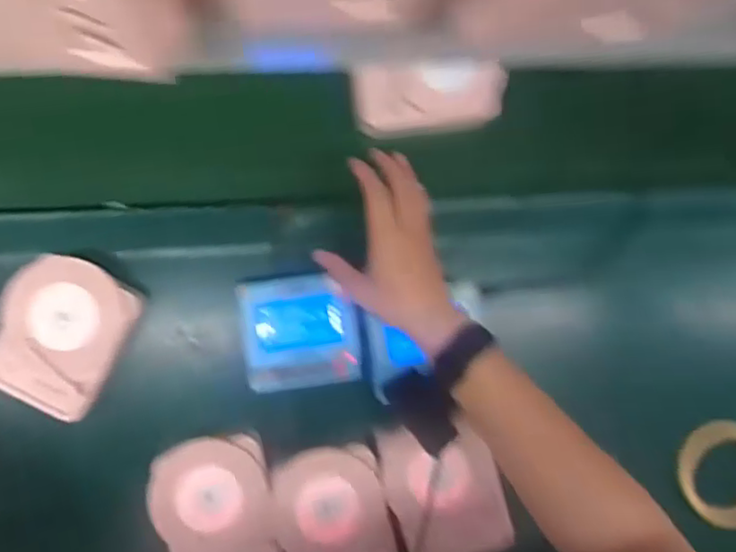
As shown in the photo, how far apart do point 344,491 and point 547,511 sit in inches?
7.32

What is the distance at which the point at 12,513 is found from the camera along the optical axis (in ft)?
1.947

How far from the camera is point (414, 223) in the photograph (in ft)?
1.758

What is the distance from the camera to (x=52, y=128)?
0.594 m

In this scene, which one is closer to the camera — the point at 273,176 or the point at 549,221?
the point at 273,176

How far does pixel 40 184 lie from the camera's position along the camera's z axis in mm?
602

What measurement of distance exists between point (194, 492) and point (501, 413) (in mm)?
275

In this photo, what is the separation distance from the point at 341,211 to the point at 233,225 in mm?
112

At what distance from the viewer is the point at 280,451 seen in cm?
69.0

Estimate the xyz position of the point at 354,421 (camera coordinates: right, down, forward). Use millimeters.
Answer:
(-14, 146, 651)

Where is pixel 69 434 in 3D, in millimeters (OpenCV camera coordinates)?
(-301, 160, 627)

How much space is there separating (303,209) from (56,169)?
0.813 ft

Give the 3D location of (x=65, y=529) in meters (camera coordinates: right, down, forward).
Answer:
(-0.299, 0.251, 0.617)

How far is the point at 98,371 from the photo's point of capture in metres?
0.548

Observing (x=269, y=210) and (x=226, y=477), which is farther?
(x=269, y=210)

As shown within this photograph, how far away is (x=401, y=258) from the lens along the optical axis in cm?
52.2

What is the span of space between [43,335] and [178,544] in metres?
0.219

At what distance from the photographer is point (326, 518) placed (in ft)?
1.906

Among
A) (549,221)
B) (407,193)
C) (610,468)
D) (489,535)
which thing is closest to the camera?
(610,468)

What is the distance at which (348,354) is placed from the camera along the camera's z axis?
0.591 meters

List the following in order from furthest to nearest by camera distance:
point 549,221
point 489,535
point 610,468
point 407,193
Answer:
point 549,221 > point 489,535 > point 407,193 > point 610,468

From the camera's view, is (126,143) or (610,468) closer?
(610,468)

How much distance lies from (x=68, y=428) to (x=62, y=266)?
0.189m
